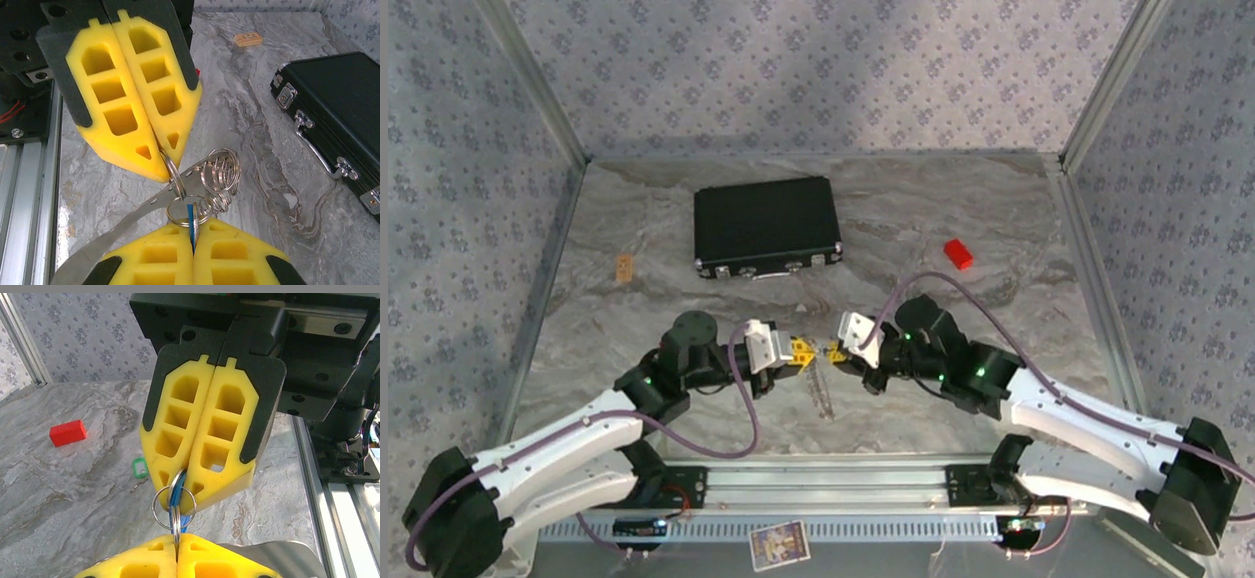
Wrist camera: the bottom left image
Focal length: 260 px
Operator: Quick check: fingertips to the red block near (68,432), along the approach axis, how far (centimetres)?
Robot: About 38.4 centimetres.
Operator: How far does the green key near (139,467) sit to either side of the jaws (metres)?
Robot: Left by 0.056 metres.
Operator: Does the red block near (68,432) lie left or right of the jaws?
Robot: Left.
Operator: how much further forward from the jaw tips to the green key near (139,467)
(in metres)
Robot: About 0.294 metres.
